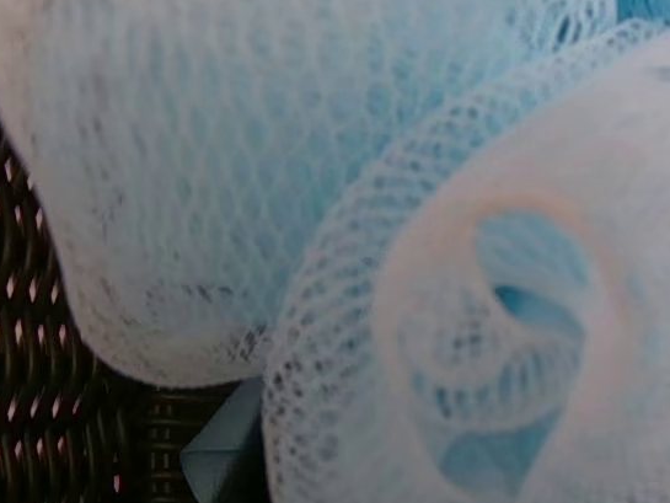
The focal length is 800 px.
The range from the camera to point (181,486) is 18 centimetres.
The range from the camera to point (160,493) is 18 centimetres.
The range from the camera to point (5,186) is 15 centimetres.
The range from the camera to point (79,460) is 17 centimetres.
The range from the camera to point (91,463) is 17 centimetres.
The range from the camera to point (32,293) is 16 centimetres.
